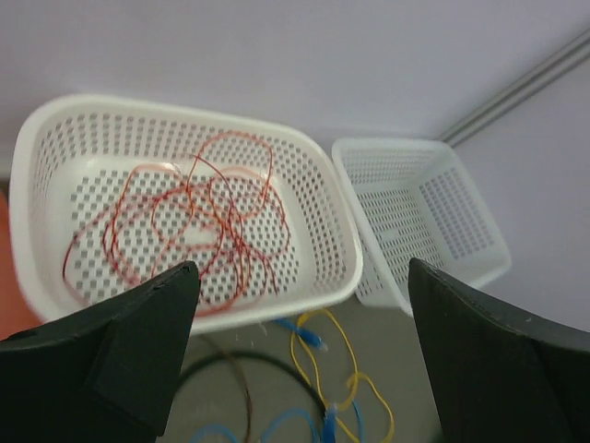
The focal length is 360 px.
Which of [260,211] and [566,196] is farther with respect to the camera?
[566,196]

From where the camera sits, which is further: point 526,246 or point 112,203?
point 526,246

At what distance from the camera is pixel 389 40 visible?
414 mm

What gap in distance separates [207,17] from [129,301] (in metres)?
0.30

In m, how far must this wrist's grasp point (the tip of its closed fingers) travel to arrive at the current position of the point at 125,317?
0.07

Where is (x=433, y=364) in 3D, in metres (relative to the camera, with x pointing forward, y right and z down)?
(0.119, 0.045, 0.047)

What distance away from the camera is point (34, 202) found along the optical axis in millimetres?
305

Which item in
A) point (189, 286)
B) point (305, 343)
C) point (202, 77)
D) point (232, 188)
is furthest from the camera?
point (232, 188)

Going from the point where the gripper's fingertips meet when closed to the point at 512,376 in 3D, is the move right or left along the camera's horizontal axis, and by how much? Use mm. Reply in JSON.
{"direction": "right", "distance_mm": 43}

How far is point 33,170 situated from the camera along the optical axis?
30.4 centimetres

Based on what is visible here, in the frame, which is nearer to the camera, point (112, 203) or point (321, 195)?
point (112, 203)

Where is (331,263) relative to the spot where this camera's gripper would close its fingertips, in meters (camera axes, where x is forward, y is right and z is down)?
(0.332, 0.041, 0.036)

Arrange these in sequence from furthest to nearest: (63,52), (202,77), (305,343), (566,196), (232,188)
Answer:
(566,196)
(232,188)
(305,343)
(202,77)
(63,52)

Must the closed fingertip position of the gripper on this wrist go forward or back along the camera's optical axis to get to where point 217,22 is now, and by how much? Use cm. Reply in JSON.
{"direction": "forward", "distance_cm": 17.2}

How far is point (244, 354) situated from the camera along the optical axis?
0.41 m

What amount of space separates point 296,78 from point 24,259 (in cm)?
32.5

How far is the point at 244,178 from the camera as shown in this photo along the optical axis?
51.6 centimetres

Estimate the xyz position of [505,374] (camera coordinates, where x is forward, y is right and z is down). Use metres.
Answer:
(0.076, 0.044, 0.033)

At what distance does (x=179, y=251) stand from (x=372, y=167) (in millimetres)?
356

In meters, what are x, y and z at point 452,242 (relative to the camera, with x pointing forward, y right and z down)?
(0.706, 0.300, 0.040)

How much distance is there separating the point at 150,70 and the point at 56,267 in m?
0.21

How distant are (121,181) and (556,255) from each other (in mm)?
675

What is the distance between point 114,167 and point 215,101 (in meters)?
0.14

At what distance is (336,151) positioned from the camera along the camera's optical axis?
499mm

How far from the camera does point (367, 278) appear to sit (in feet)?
1.63

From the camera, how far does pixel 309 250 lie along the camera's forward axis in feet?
1.69

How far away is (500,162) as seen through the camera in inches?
25.96
